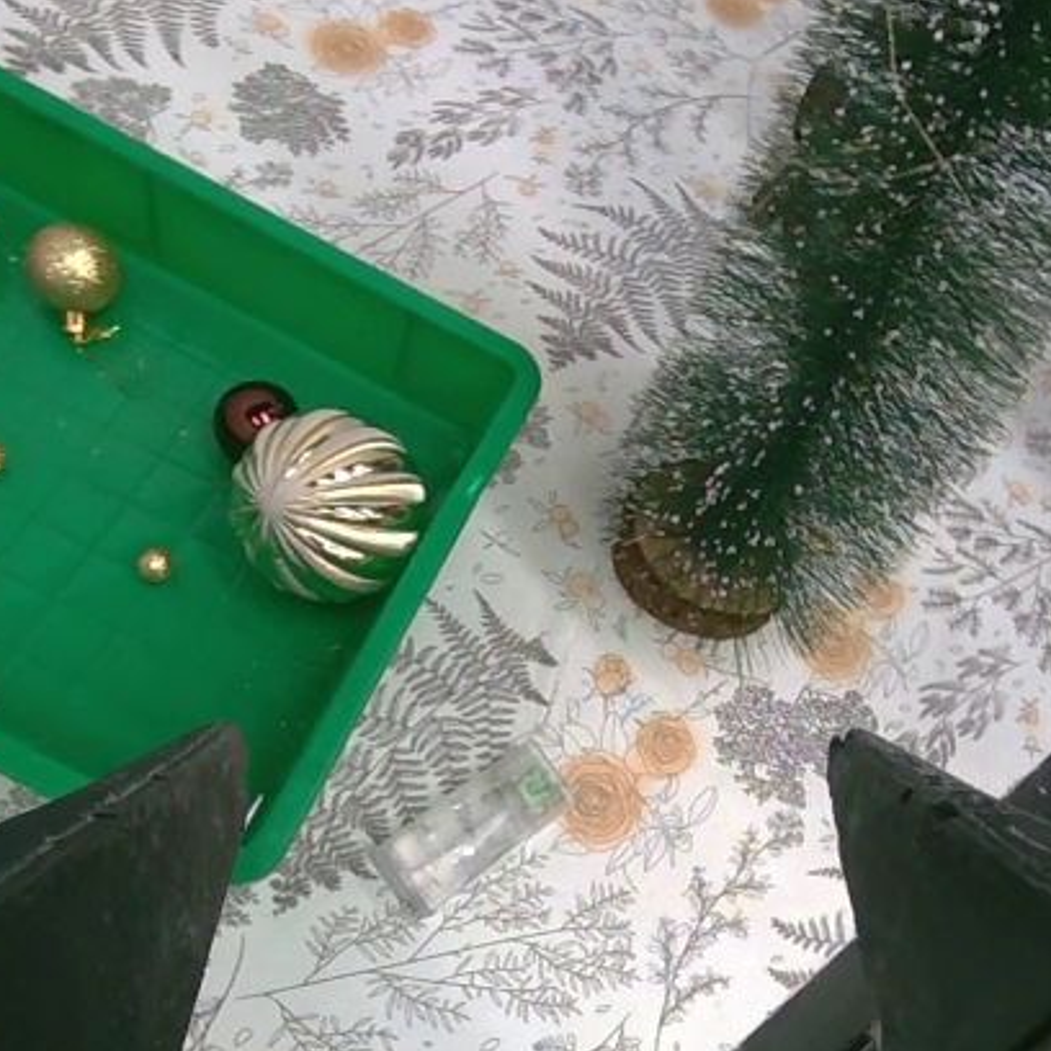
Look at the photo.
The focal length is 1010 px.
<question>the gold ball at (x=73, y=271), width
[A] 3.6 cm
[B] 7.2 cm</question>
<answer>[A]</answer>
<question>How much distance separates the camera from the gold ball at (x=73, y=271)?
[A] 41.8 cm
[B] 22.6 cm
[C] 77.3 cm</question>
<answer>[A]</answer>
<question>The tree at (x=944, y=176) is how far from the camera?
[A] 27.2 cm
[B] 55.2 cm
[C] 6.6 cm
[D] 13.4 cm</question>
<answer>[A]</answer>
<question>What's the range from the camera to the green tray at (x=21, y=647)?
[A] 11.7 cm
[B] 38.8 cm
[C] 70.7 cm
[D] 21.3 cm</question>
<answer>[B]</answer>
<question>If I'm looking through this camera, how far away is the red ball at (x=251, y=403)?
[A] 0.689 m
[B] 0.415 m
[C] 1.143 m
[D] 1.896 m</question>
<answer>[B]</answer>
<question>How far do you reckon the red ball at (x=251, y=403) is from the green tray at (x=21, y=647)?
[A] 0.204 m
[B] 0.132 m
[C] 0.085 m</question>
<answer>[B]</answer>
